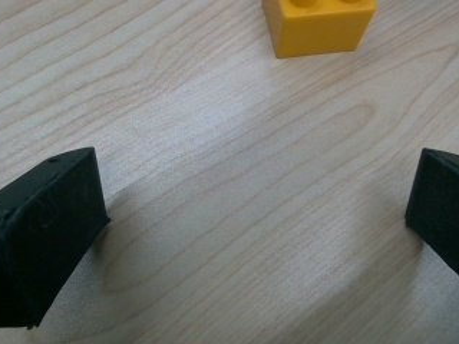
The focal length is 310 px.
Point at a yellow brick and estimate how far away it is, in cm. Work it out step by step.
Location: (316, 26)
Endpoints: (270, 28), (365, 28)
Size in the image = 365 - 270 = 95 px
Physical size ≈ 3.3 cm
Distance from the camera = focal length * physical size / size in the image = 310 * 3.3 / 95 = 10.8 cm
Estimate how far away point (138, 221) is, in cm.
9.4
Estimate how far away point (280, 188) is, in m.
0.099
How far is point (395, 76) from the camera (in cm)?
11.6
